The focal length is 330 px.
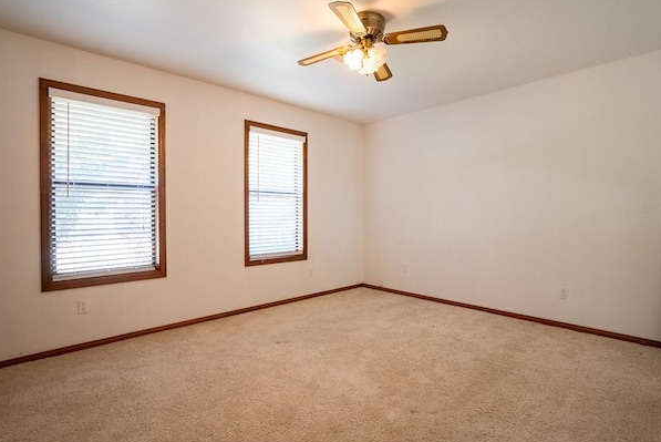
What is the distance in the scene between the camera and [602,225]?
3.20 metres

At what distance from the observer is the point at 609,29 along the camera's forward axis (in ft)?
8.28

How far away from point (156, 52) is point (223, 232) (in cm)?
186

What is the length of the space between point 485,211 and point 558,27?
205cm

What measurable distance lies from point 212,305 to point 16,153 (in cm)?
217

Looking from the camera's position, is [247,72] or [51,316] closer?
[51,316]

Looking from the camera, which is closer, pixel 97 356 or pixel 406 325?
pixel 97 356

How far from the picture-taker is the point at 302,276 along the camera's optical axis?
4.58m

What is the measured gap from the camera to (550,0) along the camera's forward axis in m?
2.17

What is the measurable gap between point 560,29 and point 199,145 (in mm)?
3420

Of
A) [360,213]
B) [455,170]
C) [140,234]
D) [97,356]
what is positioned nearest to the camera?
[97,356]

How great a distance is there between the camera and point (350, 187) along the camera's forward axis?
523 centimetres

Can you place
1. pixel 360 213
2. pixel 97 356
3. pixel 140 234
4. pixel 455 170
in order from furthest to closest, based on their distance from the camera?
1. pixel 360 213
2. pixel 455 170
3. pixel 140 234
4. pixel 97 356

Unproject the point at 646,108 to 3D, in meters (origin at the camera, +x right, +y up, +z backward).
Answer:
(2.84, 1.02, -2.97)

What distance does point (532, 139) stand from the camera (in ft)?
11.9

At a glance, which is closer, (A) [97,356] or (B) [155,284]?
(A) [97,356]

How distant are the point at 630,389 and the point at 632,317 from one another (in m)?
1.15

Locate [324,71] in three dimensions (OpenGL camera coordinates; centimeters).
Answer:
(-6, 148, -325)

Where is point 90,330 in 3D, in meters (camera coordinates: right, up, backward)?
(-2.11, -0.96, -2.92)

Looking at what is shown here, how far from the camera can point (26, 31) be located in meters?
2.55

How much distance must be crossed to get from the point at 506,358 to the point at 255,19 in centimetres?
326

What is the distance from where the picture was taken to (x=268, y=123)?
4162 millimetres

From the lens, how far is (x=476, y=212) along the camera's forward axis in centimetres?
410
